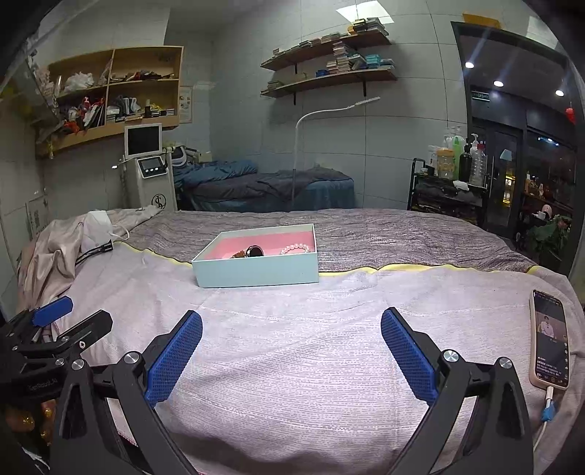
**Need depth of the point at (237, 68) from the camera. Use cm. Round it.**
approx. 204 centimeters

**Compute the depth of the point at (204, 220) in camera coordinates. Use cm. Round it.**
approx. 71 centimeters

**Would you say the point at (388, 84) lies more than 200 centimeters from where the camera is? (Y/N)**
N

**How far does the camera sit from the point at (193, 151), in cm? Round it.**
approx. 258 centimeters

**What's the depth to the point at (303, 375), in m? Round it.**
approx. 0.18 meters

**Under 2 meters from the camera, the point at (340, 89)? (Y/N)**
Y

